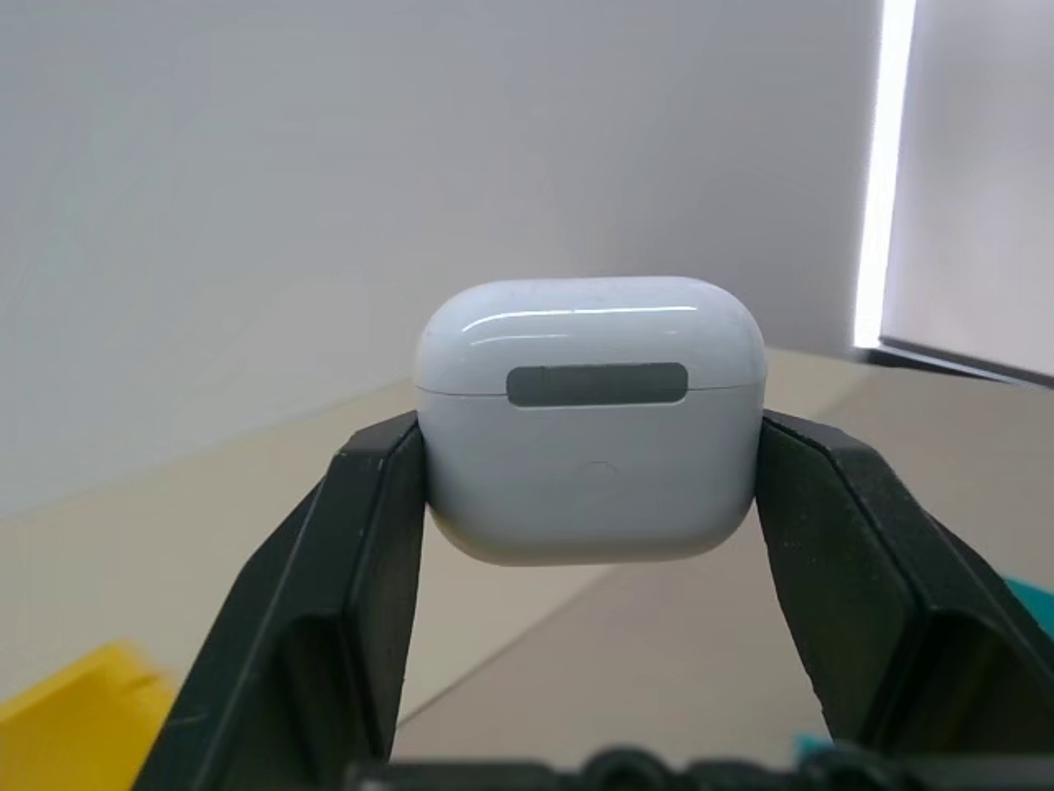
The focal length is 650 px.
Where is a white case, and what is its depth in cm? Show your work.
Location: (590, 407)
Edge pixels: (420, 426), (759, 415)
Size in pixels = sqrt((759 - 420)^2 + (426 - 415)^2) = 339 px
True size: about 4.7 cm
Depth = focal length * true size / size in pixels = 650 * 4.7 / 339 = 9.0 cm
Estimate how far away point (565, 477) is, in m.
0.09
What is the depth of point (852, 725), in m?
0.07
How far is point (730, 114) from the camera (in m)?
0.88
